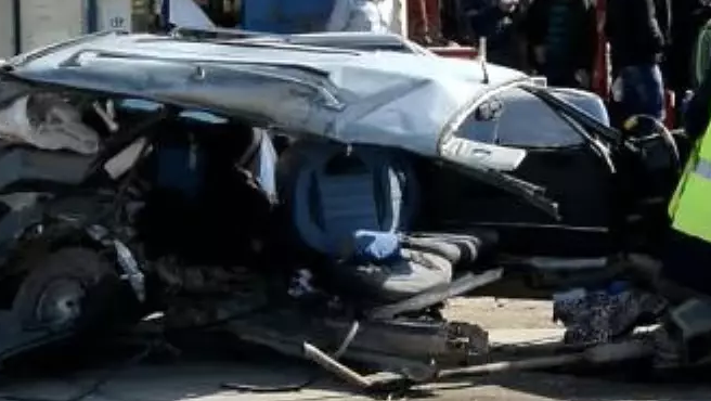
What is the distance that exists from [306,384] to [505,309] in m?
2.63

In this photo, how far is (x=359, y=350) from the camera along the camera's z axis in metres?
8.97

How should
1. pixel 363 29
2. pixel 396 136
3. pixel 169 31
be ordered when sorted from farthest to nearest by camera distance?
pixel 363 29
pixel 169 31
pixel 396 136

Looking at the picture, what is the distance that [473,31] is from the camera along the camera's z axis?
1618 cm

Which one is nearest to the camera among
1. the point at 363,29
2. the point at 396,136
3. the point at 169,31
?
the point at 396,136

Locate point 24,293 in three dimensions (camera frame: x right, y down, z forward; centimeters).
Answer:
(-154, 43, 930)

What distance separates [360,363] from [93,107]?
1877 mm

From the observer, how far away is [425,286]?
29.8ft

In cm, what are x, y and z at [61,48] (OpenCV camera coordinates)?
(-142, -74, 969)

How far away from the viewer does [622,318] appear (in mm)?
9144

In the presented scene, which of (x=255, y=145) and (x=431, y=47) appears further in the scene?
(x=431, y=47)

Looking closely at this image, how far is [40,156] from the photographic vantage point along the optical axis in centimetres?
970

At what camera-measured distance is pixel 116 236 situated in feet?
30.9

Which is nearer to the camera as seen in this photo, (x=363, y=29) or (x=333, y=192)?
(x=333, y=192)

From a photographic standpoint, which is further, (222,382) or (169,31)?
(169,31)

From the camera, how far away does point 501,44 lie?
638 inches

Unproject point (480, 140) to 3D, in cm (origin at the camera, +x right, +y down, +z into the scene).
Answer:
(61, -29, 960)

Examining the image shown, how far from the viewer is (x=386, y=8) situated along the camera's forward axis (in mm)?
14173

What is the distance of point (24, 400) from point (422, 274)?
1886 millimetres

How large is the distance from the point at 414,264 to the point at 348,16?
5.10 metres

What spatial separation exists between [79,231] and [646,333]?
2.71 meters

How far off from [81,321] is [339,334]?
1.20m

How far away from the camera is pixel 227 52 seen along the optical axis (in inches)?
373
